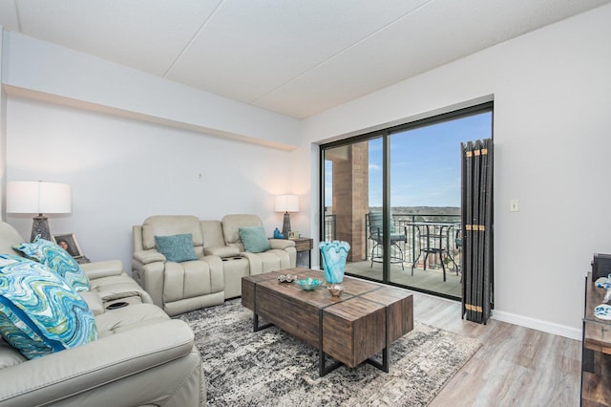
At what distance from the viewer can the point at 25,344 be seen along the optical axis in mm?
934

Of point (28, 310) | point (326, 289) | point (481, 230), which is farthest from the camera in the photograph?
point (481, 230)

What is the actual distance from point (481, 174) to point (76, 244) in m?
4.11

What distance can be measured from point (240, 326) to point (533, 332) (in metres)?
2.56

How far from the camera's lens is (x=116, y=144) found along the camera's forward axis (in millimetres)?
3424

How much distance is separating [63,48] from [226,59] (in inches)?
62.9

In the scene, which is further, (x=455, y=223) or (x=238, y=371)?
(x=455, y=223)

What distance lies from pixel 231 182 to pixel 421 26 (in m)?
3.20

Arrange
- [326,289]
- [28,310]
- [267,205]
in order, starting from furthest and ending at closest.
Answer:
[267,205]
[326,289]
[28,310]

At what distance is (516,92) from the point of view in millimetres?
2635

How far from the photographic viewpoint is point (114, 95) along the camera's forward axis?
311cm

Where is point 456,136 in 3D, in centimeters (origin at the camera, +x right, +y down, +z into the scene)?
(185, -82, 342)

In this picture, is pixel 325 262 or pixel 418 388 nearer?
pixel 418 388

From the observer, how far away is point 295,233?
468cm

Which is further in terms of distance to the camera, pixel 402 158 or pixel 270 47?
pixel 402 158

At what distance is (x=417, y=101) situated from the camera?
3.34 m

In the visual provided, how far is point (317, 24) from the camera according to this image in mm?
2443

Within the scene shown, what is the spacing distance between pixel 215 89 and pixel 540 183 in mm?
3799

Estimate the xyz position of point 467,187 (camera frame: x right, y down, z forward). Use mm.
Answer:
(1587, -154, 2740)

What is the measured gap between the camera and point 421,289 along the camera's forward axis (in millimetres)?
3572

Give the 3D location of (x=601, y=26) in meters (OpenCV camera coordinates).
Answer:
(2.34, -1.40, 2.21)

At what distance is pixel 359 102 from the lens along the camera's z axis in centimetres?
401

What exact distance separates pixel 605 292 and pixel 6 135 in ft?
16.1
